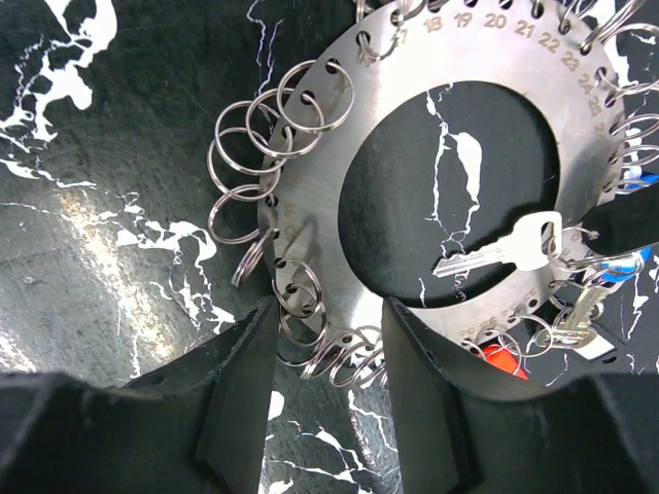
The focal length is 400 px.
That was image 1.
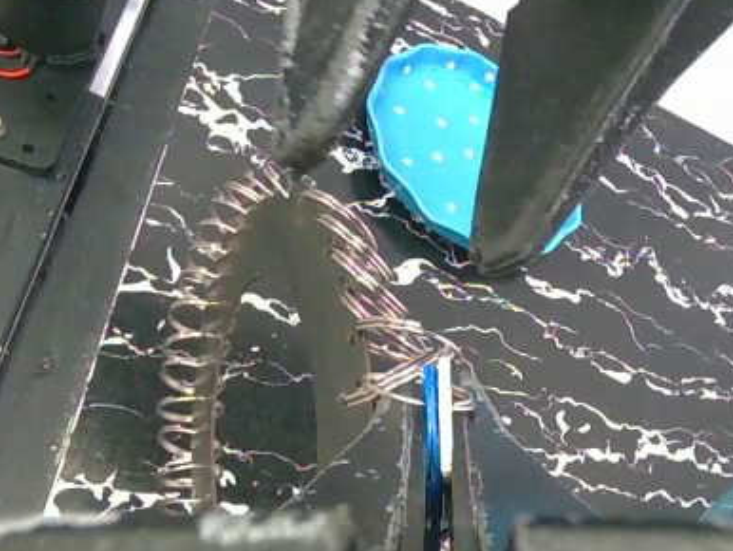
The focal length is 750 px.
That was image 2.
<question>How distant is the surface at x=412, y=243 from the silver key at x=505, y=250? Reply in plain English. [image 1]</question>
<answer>Straight-line distance, the silver key at x=505, y=250 to the surface at x=412, y=243: 39 mm.</answer>
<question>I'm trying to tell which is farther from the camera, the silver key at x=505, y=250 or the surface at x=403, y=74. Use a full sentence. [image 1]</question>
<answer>As for the silver key at x=505, y=250 and the surface at x=403, y=74, the farther away is the silver key at x=505, y=250.</answer>
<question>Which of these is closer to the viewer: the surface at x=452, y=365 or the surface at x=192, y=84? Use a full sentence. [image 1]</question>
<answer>Of the surface at x=452, y=365 and the surface at x=192, y=84, the one in front from the camera's view is the surface at x=452, y=365.</answer>
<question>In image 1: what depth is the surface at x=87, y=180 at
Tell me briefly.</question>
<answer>The depth of the surface at x=87, y=180 is 119 mm.</answer>
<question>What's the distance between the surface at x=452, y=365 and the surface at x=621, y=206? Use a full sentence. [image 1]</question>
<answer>The estimated distance from the surface at x=621, y=206 to the surface at x=452, y=365 is 109 mm.</answer>
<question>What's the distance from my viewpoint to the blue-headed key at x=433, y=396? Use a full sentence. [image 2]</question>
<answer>Relative to the camera, the blue-headed key at x=433, y=396 sits at a depth of 124 mm.</answer>
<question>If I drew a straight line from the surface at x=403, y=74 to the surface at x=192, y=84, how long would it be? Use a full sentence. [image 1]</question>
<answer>distance from the surface at x=403, y=74 to the surface at x=192, y=84 is roughly 63 mm</answer>
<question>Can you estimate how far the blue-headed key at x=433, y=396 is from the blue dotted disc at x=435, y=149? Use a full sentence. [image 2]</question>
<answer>The distance of the blue dotted disc at x=435, y=149 from the blue-headed key at x=433, y=396 is about 468 mm.</answer>
